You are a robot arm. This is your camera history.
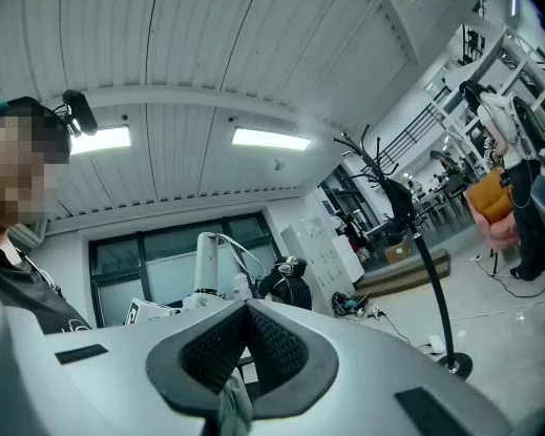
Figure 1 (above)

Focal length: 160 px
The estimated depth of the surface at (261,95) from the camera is 1.67 m.
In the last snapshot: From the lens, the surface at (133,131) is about 1.23 m away.
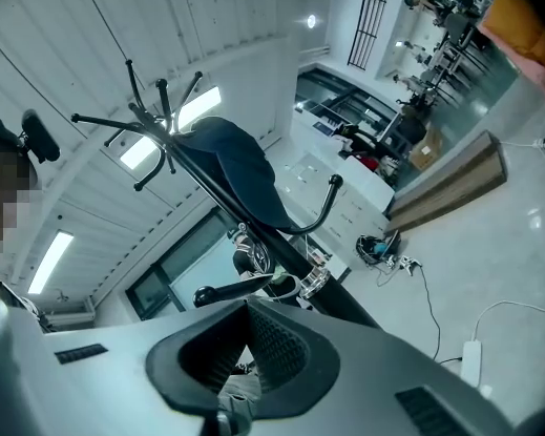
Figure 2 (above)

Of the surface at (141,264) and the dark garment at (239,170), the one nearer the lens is the dark garment at (239,170).
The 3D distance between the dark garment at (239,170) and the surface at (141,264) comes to 3.55 m.
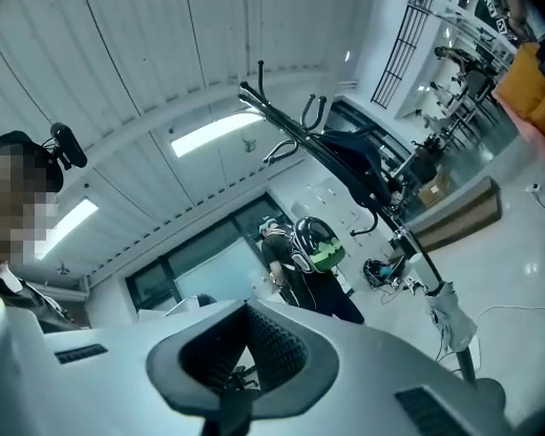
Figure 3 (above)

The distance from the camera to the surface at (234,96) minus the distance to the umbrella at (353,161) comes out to 1.24 m.
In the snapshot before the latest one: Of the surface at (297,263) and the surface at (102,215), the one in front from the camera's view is the surface at (297,263).
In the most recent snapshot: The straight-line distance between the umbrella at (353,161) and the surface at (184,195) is 2.70 m.
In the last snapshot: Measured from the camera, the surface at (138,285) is 2.50 m away.
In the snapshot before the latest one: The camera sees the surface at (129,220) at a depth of 1.93 m.
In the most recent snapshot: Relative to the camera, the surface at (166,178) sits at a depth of 1.95 m.
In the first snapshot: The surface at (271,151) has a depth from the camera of 2.71 m.
